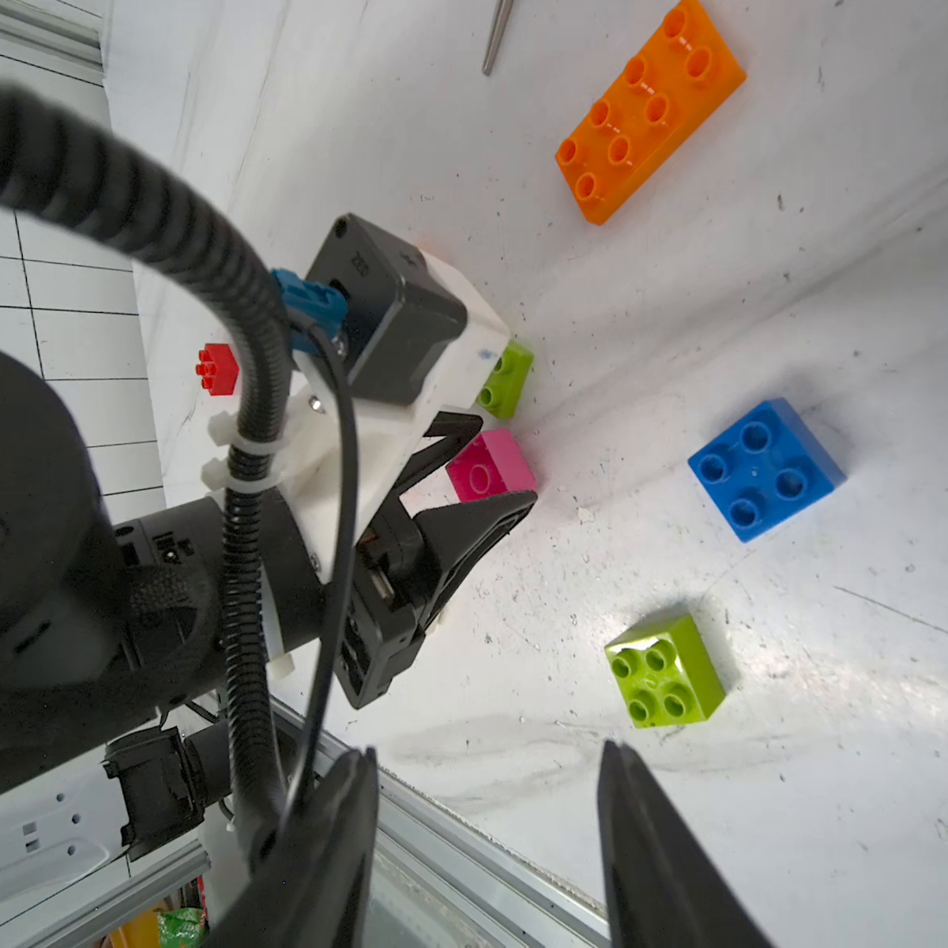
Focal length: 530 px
[request] Ranked by vertical place in the image, with rank 1 nearest the top edge, which of the small lime square brick at (658,656) or the pink square plastic brick at (489,468) has the higher-numbered rank?
[reply] the small lime square brick
[request] When swapping the small lime square brick at (658,656) and the pink square plastic brick at (489,468), which object travels toward the right of the frame: the pink square plastic brick at (489,468) or the small lime square brick at (658,656)?
[reply] the pink square plastic brick
[request] From the camera's view, to catch the small lime square brick at (658,656) before it topples sideways into the pink square plastic brick at (489,468), put the support on its left or right side?
[reply] left
[request] After mirroring the image left-to-right, on which side of the gripper, left or right, would the blue brick at (763,468) sit?
[reply] left
